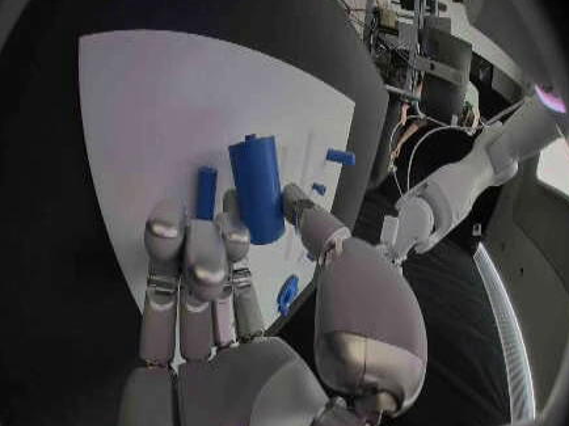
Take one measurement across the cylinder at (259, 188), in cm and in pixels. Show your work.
Actual size ≈ 2.8 cm
Edges: (237, 192), (279, 186)
Size in the image = sqrt((279 - 237)^2 + (192 - 186)^2) = 42 px
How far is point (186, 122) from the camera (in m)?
0.106
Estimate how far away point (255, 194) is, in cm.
11.2
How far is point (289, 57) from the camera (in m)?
0.143
